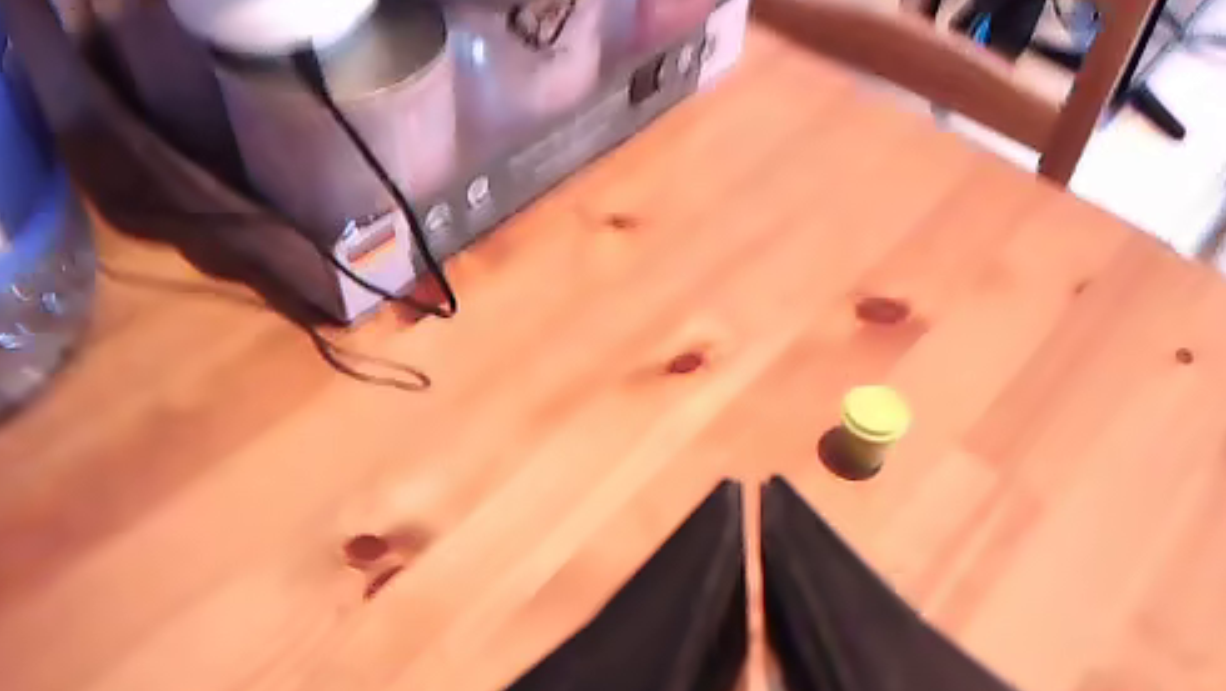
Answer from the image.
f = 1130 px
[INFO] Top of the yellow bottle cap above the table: 3 centimetres
